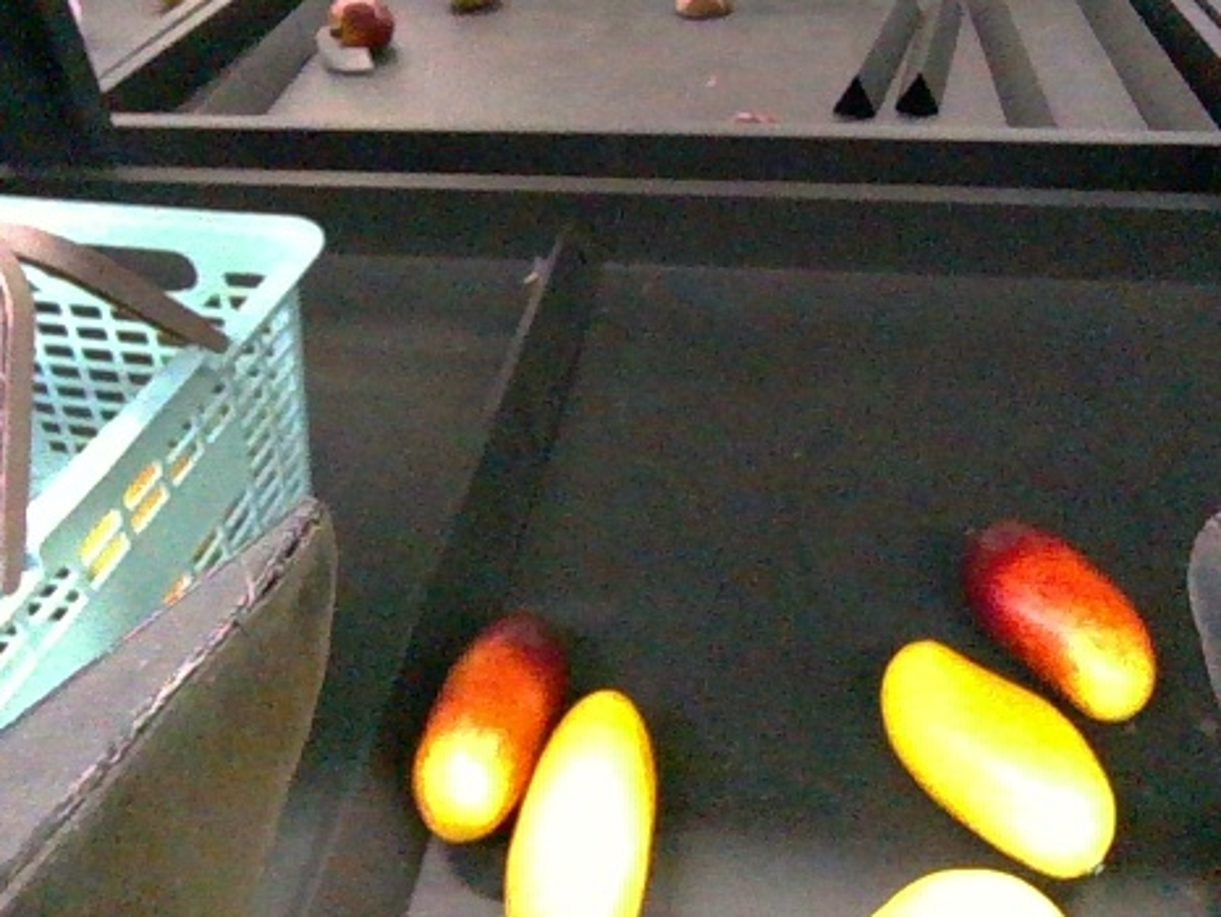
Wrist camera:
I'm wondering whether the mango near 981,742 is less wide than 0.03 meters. No
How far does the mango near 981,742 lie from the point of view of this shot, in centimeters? 46.6 centimeters or so.
